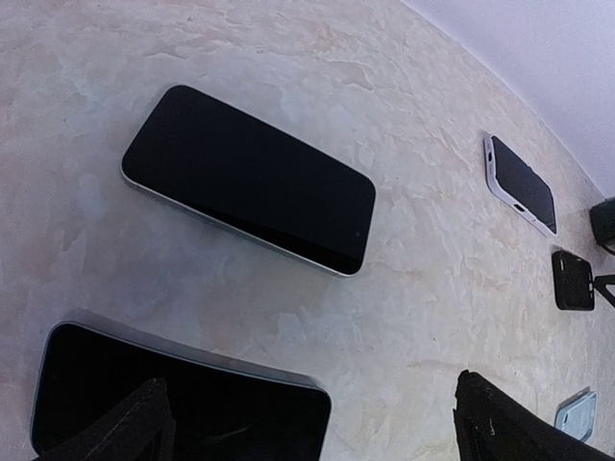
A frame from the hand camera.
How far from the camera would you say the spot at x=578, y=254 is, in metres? 0.406
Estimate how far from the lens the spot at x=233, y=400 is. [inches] 5.7
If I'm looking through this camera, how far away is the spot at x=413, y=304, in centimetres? 22.3
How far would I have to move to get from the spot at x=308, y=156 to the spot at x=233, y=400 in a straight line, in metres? 0.143
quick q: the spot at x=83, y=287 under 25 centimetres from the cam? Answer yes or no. yes
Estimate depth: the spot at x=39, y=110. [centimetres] 14.2
